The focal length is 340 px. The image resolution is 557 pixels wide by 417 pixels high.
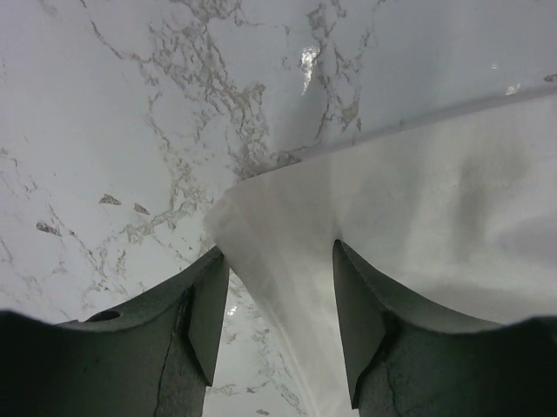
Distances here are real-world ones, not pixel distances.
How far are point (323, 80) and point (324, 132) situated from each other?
0.019 meters

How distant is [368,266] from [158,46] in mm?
113

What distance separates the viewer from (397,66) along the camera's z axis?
0.357 feet

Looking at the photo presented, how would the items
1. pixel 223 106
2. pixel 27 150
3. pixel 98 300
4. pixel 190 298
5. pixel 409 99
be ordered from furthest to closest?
pixel 98 300
pixel 27 150
pixel 223 106
pixel 409 99
pixel 190 298

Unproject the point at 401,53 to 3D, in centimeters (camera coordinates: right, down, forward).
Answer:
(3.7, -4.9, 10.7)

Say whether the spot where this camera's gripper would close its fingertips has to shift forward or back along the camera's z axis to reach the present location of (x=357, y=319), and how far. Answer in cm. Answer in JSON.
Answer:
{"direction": "back", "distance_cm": 4.9}

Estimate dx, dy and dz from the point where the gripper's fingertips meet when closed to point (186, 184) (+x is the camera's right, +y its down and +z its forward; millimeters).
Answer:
(-44, -31, 11)

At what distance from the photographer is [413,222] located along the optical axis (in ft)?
0.430

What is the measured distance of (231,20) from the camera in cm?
11.7

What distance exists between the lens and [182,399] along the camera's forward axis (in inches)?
3.30

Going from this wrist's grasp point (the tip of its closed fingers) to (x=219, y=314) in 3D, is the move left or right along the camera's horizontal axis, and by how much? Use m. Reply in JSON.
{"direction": "left", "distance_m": 0.021}

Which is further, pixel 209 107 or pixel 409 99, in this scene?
pixel 209 107

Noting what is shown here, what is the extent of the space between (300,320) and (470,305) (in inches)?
3.19

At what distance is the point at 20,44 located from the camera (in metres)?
0.150

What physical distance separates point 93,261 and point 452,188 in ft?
0.688

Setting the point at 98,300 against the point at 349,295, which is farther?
the point at 98,300

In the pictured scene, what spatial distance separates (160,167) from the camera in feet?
0.525

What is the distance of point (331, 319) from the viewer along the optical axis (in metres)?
0.175

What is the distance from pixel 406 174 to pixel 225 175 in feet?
0.247

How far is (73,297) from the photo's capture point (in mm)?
248

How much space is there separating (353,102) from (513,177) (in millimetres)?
59

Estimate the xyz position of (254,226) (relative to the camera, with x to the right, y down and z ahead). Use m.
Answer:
(-0.013, 0.007, 0.156)

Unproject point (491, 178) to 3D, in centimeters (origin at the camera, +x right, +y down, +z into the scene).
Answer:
(7.0, -1.1, 11.4)

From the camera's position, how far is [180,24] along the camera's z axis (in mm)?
124

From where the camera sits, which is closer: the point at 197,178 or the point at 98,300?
the point at 197,178

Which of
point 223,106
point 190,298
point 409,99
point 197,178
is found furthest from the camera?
point 197,178

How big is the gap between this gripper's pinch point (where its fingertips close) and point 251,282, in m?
0.033
